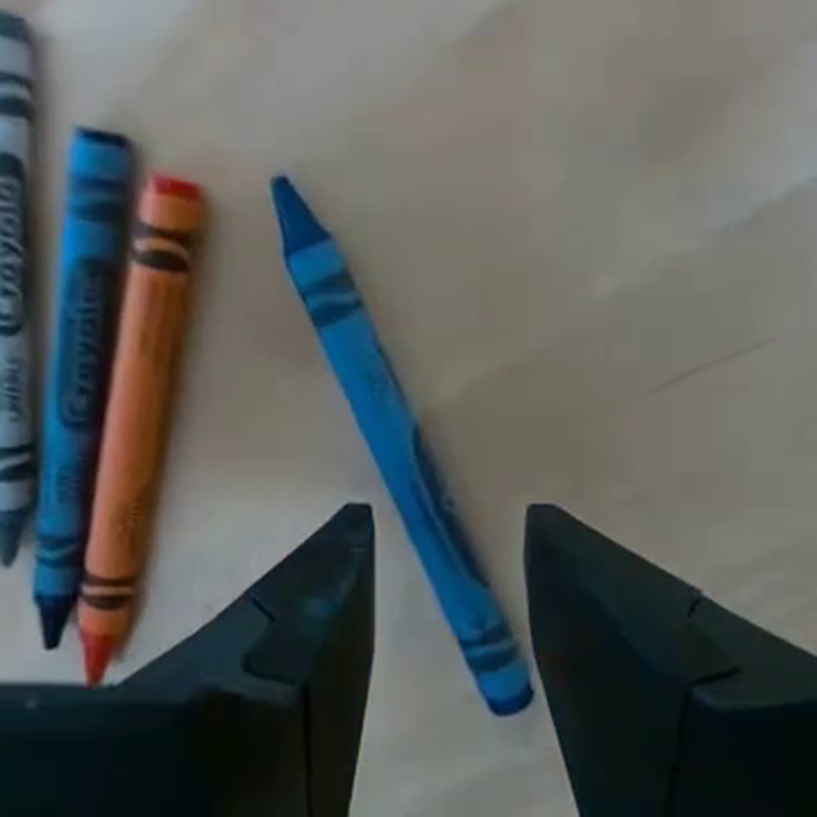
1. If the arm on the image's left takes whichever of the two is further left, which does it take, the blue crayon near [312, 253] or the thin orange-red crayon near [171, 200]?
The thin orange-red crayon.
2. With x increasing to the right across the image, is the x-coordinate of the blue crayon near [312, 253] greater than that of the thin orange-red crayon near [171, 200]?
Yes.
